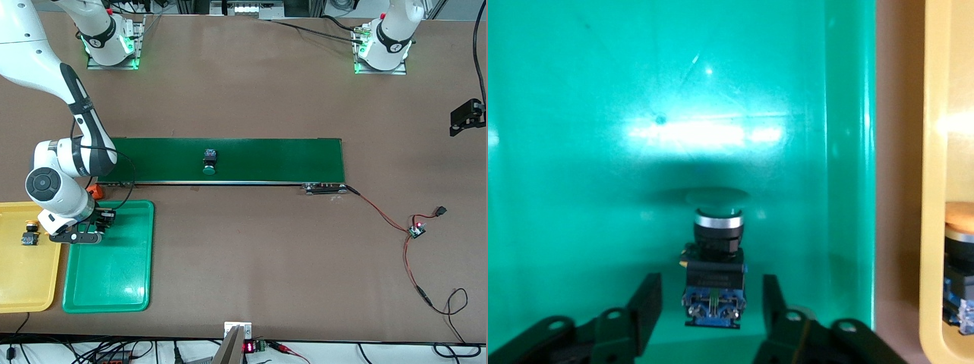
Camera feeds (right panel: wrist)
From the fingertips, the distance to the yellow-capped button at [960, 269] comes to 15.7 cm.
